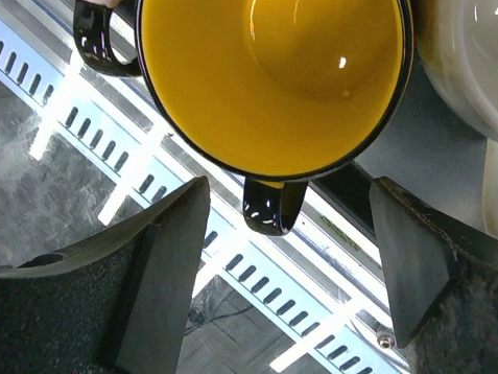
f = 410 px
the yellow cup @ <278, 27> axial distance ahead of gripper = 3 in
